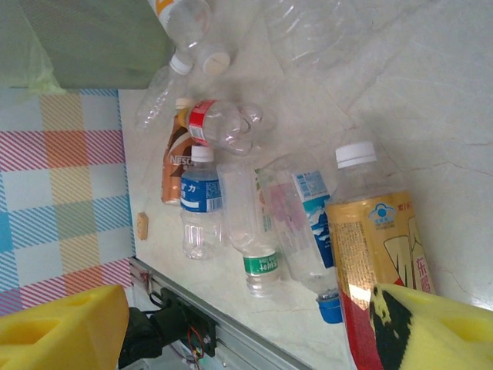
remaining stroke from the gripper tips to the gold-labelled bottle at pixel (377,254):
10.2 centimeters
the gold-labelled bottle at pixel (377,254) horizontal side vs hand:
Right
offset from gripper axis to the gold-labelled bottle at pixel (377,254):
Right 9.3 centimeters and down 6.5 centimeters
